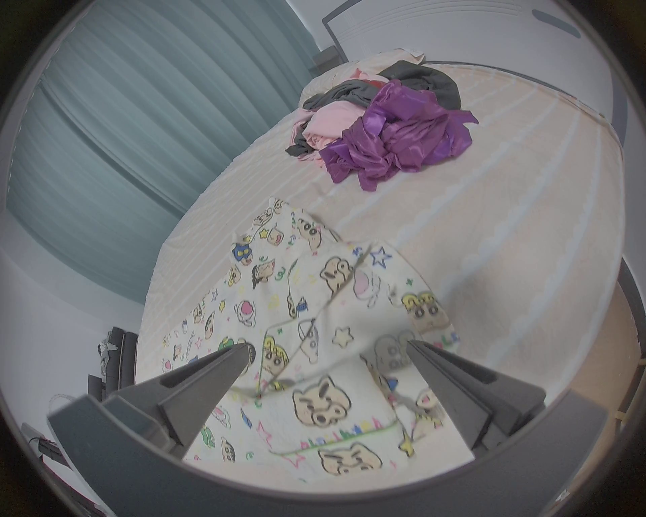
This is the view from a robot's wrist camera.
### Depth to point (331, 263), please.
20.2cm

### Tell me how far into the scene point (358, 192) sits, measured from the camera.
26.5cm

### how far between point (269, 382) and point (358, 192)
30.0cm

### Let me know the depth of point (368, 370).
11.4cm

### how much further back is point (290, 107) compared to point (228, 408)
91.8cm

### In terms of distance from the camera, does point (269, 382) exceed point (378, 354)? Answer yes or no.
yes

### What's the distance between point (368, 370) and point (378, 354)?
4.3cm

